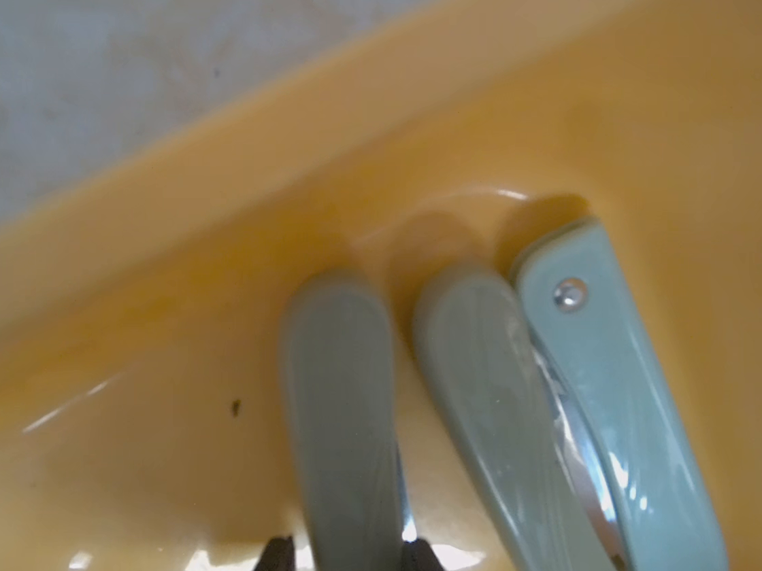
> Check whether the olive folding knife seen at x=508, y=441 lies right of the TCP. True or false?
true
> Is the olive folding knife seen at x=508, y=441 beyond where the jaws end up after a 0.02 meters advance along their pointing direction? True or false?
false
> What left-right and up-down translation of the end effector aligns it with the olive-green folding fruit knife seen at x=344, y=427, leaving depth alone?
0.002 meters right, 0.031 meters up
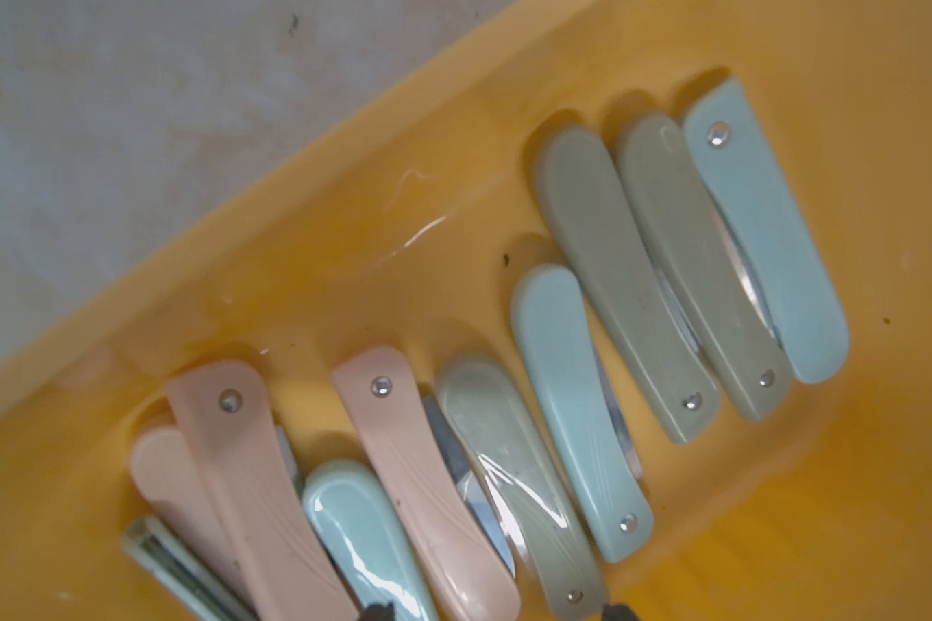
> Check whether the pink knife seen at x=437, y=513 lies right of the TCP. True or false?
false
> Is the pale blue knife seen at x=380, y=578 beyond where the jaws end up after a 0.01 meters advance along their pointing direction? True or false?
true
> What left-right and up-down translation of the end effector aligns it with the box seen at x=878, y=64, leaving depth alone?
0.090 meters right, 0.095 meters up
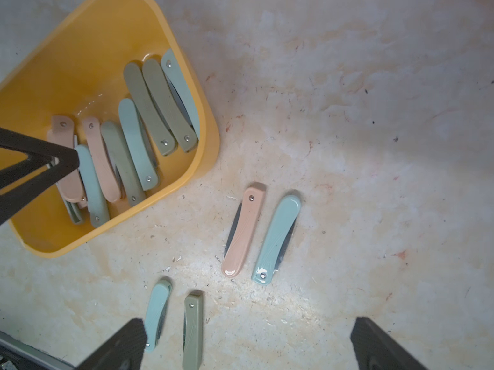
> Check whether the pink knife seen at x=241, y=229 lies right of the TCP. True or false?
false
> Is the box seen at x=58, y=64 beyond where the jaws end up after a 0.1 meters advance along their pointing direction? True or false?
true
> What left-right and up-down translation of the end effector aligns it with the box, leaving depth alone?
0.188 meters left, 0.105 meters up
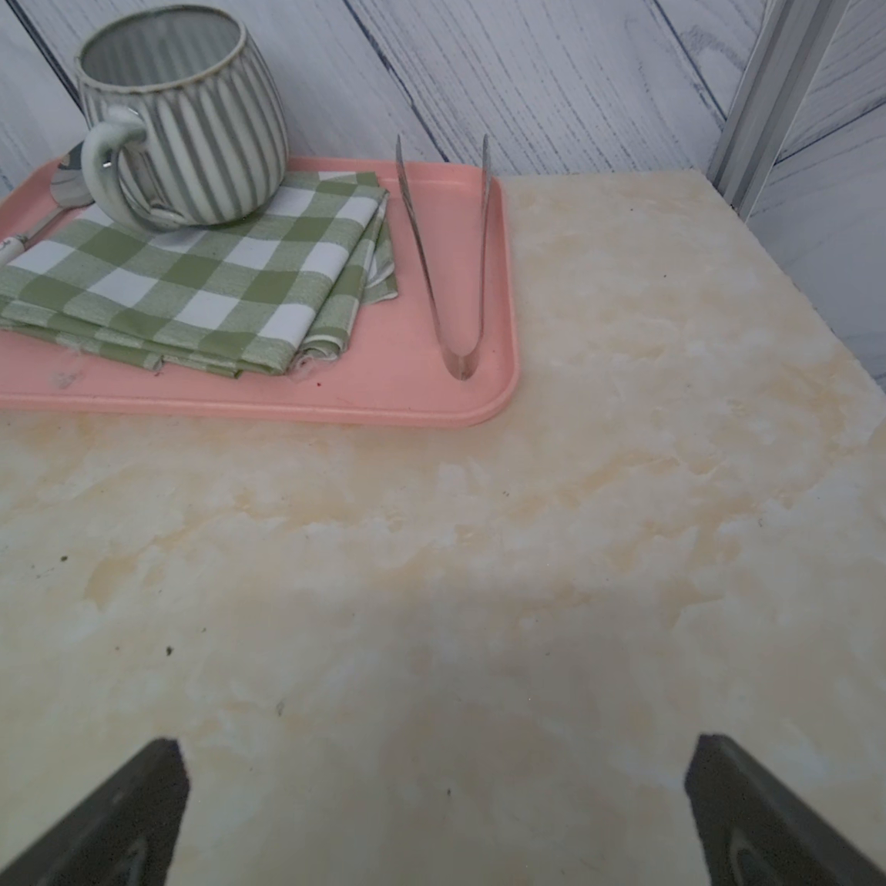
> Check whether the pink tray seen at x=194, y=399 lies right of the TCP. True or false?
false
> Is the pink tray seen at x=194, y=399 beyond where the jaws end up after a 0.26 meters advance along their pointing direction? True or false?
false
